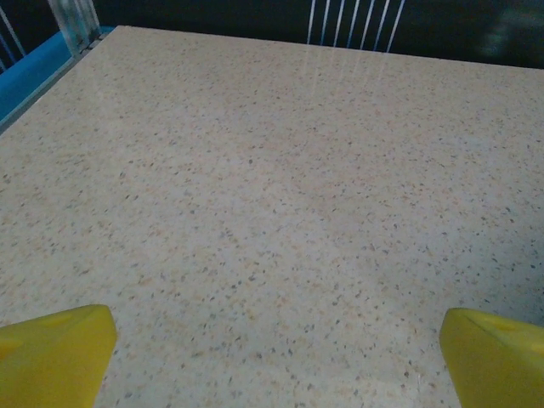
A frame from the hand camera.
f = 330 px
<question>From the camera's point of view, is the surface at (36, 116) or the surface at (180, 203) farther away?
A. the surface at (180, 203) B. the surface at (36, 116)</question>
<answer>B</answer>
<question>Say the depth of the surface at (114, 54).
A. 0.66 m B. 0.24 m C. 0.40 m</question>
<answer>C</answer>
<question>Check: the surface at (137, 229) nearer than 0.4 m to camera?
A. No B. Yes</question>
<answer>B</answer>
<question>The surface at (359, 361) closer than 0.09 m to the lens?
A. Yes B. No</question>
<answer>B</answer>
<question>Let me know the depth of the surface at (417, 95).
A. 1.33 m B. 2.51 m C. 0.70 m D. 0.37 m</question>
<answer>D</answer>
